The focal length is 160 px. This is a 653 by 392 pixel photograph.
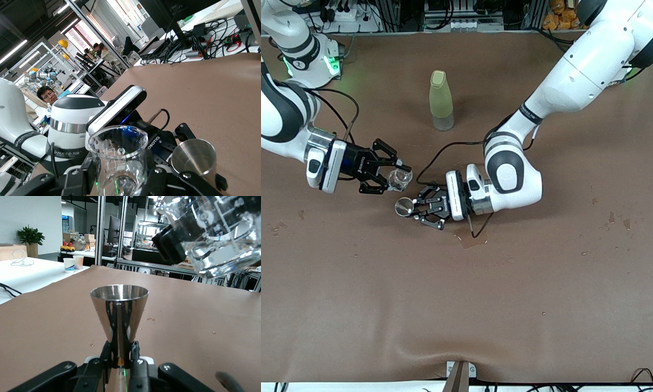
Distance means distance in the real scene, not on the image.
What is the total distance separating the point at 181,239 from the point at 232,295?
0.899 meters

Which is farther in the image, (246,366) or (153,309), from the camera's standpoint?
(153,309)

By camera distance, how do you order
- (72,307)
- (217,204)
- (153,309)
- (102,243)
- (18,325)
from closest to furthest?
(217,204) → (18,325) → (72,307) → (153,309) → (102,243)

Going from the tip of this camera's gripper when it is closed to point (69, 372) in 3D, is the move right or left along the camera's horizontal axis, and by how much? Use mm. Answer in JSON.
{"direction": "left", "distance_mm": 32}

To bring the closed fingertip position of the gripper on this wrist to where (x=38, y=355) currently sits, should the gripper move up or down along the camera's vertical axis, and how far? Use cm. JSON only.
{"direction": "down", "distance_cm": 6.0}

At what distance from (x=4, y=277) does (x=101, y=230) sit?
651mm

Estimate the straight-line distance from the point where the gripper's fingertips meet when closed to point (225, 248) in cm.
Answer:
16.3

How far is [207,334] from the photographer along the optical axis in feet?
1.588

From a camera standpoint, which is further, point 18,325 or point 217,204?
point 18,325

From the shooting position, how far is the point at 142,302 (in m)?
0.116

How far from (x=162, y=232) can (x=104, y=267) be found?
1.036 meters

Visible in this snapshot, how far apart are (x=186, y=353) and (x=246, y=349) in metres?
0.187

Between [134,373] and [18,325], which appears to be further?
[18,325]

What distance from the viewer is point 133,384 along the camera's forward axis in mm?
87

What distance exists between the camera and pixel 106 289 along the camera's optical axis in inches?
5.60

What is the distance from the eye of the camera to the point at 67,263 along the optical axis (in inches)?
38.14

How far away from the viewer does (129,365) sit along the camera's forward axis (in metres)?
0.138

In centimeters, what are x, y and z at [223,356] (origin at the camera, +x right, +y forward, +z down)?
(23.2, 39.6, 15.2)

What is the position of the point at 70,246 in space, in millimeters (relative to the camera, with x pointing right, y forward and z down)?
(-720, 1858, -577)

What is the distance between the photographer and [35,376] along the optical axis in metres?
0.099

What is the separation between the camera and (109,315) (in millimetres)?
113

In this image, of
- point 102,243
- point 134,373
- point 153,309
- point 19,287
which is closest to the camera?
point 134,373

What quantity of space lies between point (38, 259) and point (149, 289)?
3.195ft

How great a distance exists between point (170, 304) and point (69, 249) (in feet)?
5.140

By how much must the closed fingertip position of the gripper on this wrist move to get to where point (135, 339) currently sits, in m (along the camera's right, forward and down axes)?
(0.022, 0.253, 0.052)

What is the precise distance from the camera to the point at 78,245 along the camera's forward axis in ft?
6.550

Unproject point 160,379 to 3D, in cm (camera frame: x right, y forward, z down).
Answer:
(2.0, 10.7, 5.7)
